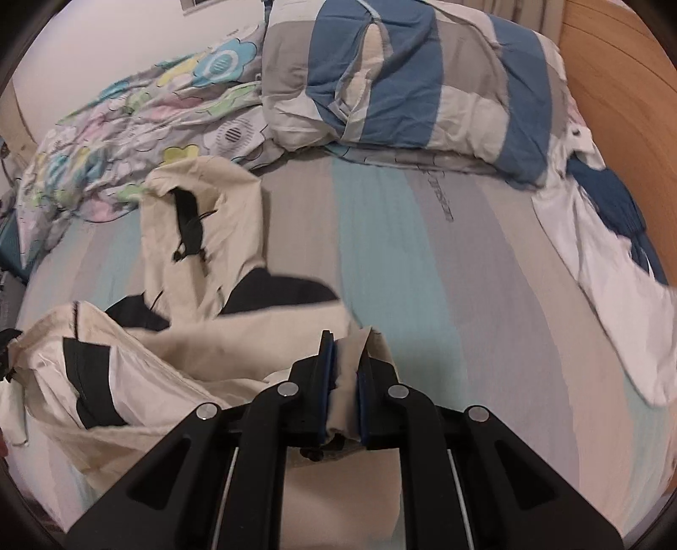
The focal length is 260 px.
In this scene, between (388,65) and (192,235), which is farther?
(192,235)

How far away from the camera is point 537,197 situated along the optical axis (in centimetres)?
42.0

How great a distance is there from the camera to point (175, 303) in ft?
1.07

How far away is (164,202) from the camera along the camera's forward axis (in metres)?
0.41

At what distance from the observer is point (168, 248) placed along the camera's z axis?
1.286 feet

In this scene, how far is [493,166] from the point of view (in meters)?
0.44

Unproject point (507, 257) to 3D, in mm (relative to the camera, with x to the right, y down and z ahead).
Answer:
(265, -32, 366)

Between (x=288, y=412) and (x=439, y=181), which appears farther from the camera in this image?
(x=439, y=181)

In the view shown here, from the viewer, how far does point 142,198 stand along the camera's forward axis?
1.254ft

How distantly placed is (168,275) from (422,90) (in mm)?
503

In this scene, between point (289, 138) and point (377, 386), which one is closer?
point (377, 386)

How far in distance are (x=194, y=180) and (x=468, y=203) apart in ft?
1.65

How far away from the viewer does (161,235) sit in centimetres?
39.9

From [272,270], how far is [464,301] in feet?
0.92

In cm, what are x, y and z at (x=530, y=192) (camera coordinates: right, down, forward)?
(41.0, -18.6, 44.6)

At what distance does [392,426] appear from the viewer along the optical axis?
0.216ft

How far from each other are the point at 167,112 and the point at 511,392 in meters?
0.79

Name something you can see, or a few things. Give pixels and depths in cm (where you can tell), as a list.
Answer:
- wooden headboard [626, 85]
- sheet [444, 275]: 36.0 cm
